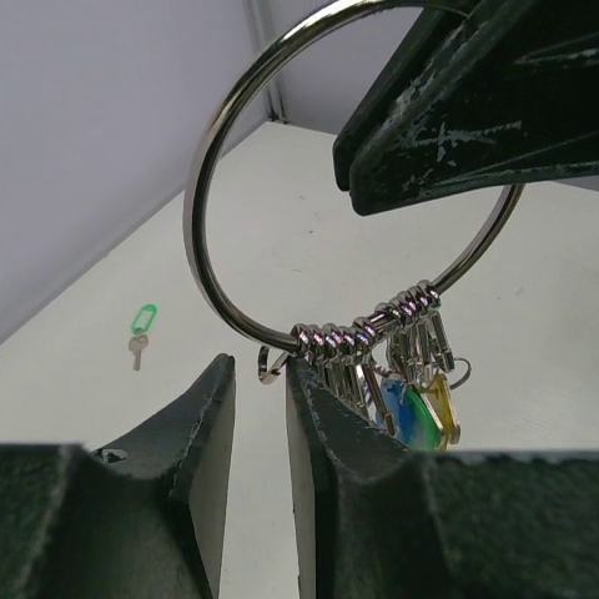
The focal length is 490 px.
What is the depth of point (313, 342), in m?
0.152
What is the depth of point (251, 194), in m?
0.770
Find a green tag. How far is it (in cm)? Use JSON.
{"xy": [141, 323], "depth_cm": 63.4}
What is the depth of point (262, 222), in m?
0.717
